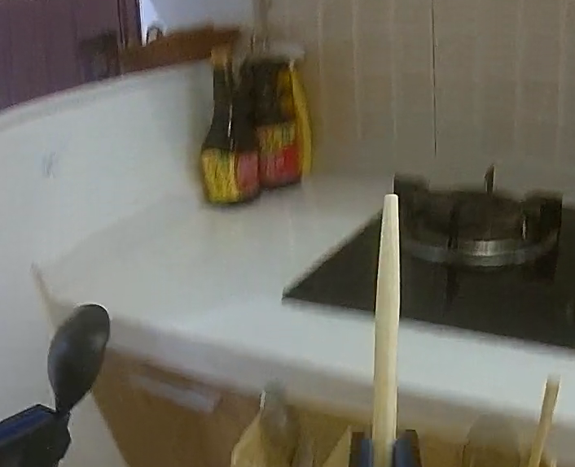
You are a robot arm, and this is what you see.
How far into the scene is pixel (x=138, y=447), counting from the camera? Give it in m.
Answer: 0.699
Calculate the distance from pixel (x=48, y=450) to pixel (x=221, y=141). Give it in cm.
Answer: 70.0
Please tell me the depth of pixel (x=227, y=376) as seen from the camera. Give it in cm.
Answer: 47.4
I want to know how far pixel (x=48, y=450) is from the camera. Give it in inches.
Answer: 6.4
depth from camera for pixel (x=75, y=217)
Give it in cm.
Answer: 68.2
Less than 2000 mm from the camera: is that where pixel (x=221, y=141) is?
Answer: Yep.
